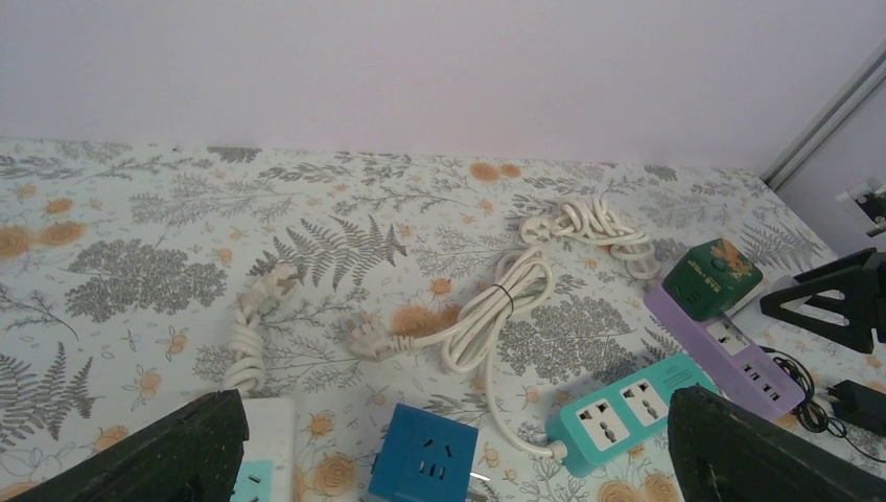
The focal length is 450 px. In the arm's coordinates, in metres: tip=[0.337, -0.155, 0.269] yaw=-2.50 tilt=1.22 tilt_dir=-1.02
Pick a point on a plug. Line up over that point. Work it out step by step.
Plug: at (422, 462)
Where the gripper would land: below the image
Gap right in the image ≈ 0.027 m
Gap up in the image ≈ 0.060 m
Image right, in the arm's axes = (cos(yaw), sin(yaw)) = (cos(-2.50), sin(-2.50)) = (-0.801, -0.598)
Image up, in the arm's axes = (-sin(yaw), cos(yaw)) = (0.598, -0.801)
Move = gap right × image right + gap up × image up = 0.027 × (-0.801, -0.598) + 0.060 × (0.598, -0.801) = (0.014, -0.064) m
Goal = tip + move = (0.337, -0.155) + (0.014, -0.064) = (0.351, -0.219) m
Length of the move = √(0.014² + (-0.064)²) = 0.066 m
Lined up to begin with (within 0.02 m)? 0.066 ≥ 0.02, so no
